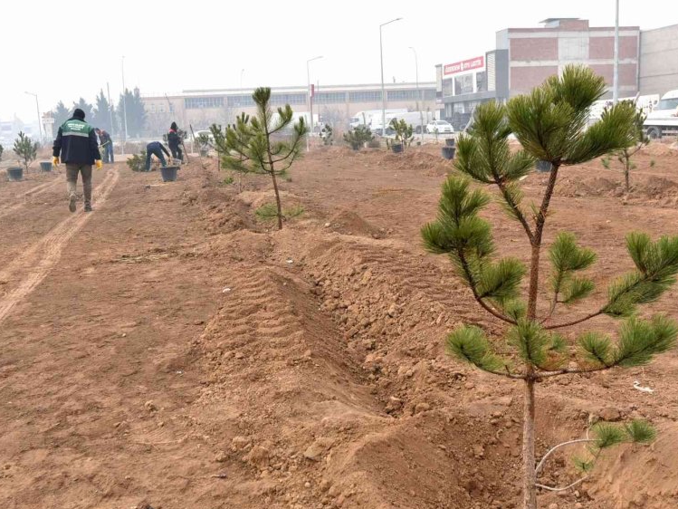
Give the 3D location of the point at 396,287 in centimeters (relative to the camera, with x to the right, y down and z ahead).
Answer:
(55, 32, 679)

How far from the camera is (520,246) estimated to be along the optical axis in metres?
9.70

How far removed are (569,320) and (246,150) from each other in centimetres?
566

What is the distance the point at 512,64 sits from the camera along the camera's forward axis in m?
61.2

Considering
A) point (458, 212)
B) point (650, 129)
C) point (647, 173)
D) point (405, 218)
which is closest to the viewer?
point (458, 212)

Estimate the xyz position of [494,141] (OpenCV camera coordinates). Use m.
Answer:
(0.64, -0.47, 2.89)

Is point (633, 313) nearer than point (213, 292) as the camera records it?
Yes

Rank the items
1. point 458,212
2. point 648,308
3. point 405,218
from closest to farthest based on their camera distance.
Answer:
point 458,212, point 648,308, point 405,218

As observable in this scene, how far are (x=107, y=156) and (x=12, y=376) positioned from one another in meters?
28.3

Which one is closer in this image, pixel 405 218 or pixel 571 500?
pixel 571 500

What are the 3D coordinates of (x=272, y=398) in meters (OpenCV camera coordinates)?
(-0.44, 0.95, 4.58)

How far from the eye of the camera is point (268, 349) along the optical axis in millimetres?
5483

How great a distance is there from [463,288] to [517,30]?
2318 inches

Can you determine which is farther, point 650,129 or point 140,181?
point 650,129

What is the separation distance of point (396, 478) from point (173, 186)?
51.8ft

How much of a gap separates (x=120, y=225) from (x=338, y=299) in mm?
6224

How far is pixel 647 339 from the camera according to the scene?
8.94 feet

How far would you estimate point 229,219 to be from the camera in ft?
38.2

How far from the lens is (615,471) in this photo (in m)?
3.63

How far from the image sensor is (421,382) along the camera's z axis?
5.04m

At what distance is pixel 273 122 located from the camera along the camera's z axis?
35.9 ft

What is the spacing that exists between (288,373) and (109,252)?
5.59m

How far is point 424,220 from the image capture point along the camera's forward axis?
12.0 m
